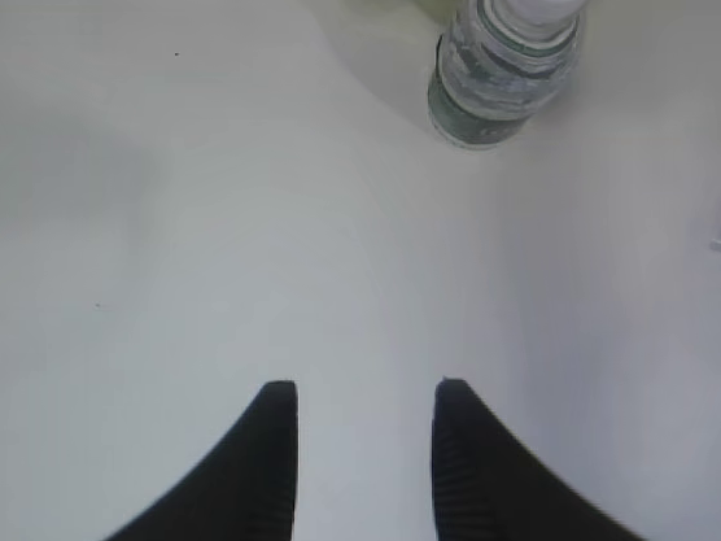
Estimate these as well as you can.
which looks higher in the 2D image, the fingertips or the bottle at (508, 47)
the bottle at (508, 47)
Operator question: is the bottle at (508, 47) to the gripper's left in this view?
no
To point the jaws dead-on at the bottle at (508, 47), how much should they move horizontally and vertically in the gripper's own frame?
right 58 millimetres and up 63 millimetres
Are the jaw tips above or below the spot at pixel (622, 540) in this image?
above
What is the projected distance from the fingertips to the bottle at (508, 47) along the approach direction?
166 millimetres
